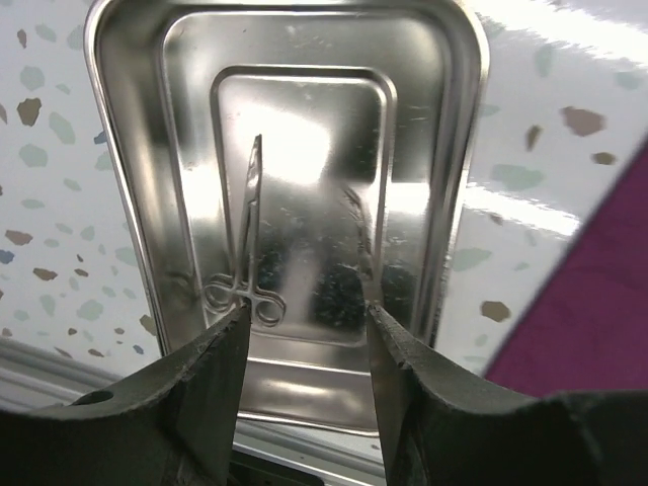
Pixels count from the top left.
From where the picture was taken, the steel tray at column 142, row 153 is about 0.207 m away.
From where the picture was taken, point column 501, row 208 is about 0.208 m away.
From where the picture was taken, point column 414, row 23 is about 0.175 m away.
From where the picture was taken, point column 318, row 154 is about 0.210 m away.
